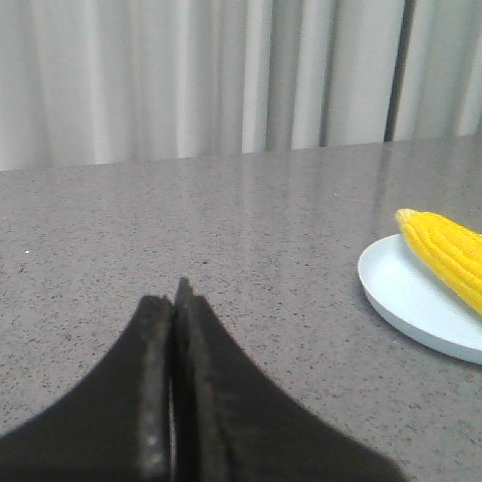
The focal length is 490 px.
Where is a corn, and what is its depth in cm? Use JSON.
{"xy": [461, 256], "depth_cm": 39.7}
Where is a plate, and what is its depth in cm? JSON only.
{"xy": [408, 295], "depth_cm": 41.4}
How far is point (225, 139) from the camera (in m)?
0.808
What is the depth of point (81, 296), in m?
0.439
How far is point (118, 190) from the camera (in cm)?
67.1
